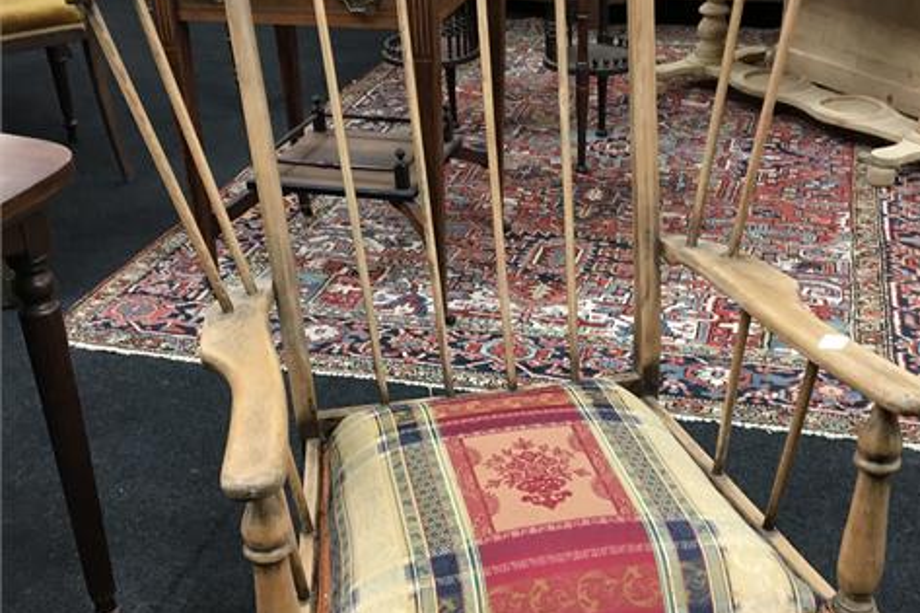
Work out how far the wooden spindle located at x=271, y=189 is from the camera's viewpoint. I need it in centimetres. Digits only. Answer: 186.6
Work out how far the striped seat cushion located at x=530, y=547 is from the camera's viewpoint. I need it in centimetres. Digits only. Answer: 169.1
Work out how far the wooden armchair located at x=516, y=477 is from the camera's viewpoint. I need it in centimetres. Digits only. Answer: 179.9
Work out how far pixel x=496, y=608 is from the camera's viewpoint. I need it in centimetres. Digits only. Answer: 164.6
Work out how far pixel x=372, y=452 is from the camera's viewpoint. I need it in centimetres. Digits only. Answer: 188.0
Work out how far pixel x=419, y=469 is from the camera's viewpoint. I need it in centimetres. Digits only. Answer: 183.0
